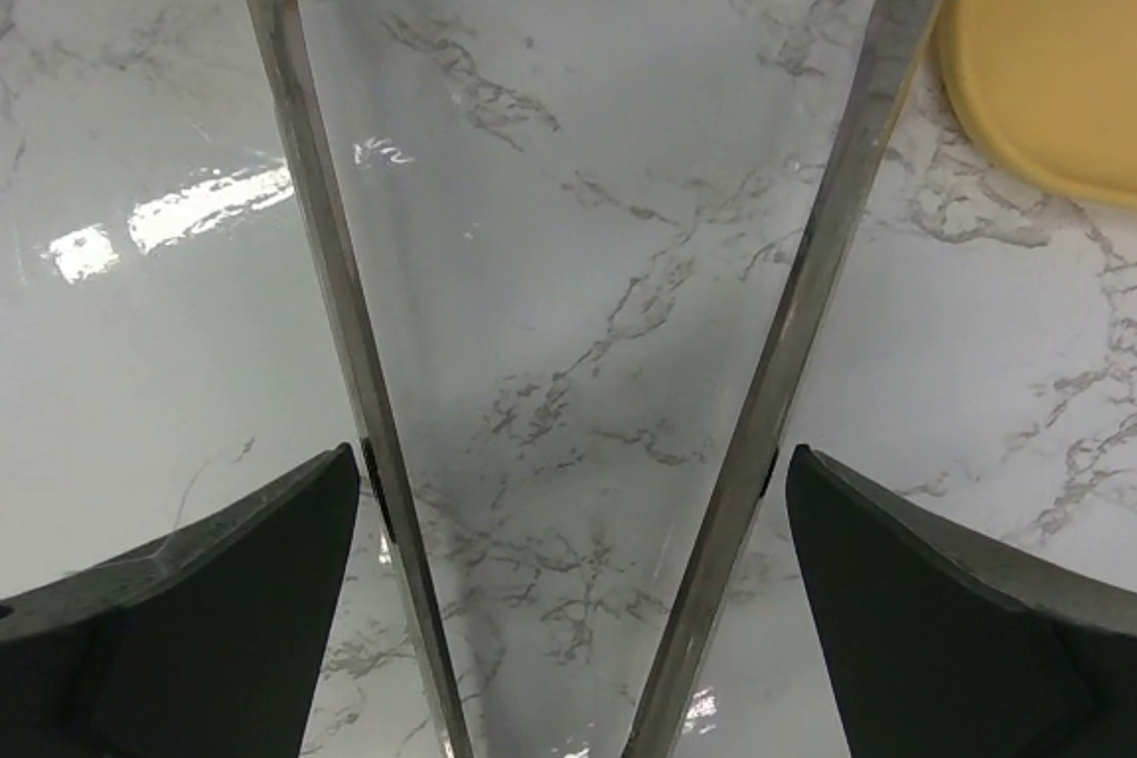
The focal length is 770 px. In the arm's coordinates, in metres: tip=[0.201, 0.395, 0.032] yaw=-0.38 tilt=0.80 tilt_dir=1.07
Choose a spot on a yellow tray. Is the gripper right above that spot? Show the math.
Yellow tray: pixel (1076, 24)
Going straight down, the gripper lands at: (559, 457)
Gap right in the image ≈ 0.114 m
Gap up in the image ≈ 0.093 m
Image right, in the arm's axes = (cos(yaw), sin(yaw)) = (cos(-0.38), sin(-0.38)) = (0.929, -0.371)
Image up, in the arm's axes = (-sin(yaw), cos(yaw)) = (0.371, 0.929)
Move = gap right · image right + gap up · image up = 0.114 · (0.929, -0.371) + 0.093 · (0.371, 0.929) = (0.140, 0.044) m
Target = tip + move = (0.201, 0.395) + (0.140, 0.044) = (0.341, 0.439) m
Length of the move = √(0.140² + 0.044²) = 0.147 m
Lined up (within 0.02 m)? 0.147 ≥ 0.02, so no
